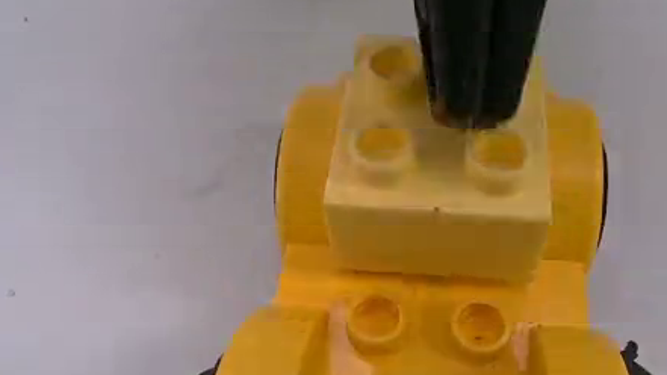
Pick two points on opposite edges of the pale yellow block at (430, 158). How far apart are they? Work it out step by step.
Real size ≈ 3.2 cm
Opposite edges: (332, 150), (551, 169)
Size in the image = sqrt((551 - 332)^2 + (169 - 150)^2) = 220 px
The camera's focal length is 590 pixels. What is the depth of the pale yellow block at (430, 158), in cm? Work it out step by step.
Depth = focal length * real size / size in the image = 590 * 3.2 / 220 = 8.6 cm
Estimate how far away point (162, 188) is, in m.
0.14
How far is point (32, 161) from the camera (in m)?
0.14
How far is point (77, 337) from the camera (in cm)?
11.4
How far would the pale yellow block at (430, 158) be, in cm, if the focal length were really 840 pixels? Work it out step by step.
Depth = focal length * real size / size in the image = 840 * 3.2 / 220 = 12.2 cm
